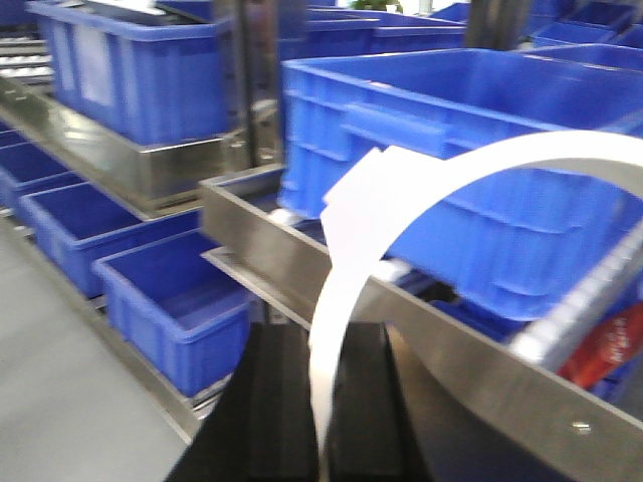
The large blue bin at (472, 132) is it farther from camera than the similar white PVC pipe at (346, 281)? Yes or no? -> Yes.
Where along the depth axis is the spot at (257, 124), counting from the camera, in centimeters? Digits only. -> 72.3
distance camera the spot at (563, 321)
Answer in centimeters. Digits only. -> 44.4
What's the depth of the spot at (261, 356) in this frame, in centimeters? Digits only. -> 9.9
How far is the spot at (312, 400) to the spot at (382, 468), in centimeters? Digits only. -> 2.3
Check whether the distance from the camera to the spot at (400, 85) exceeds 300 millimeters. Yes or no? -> Yes.
